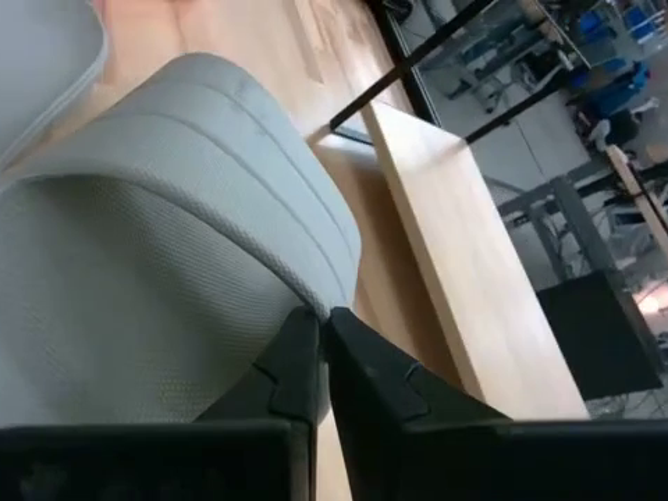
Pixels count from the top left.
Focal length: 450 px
| the surface at (539, 189) minus the surface at (639, 205) depth (cm) | 43.3 |
| sensor-to-surface at (497, 234) distance (cm) | 49.4 |
| farther target (the surface at (639, 297), the surface at (208, 394)) | surface at (639, 297) |
| depth at the surface at (425, 134) (cm) | 45.9 |
| direct distance the surface at (497, 234)–the surface at (208, 394) (cm) | 42.6 |
| distance from camera to the surface at (215, 322) (cm) | 13.2 |
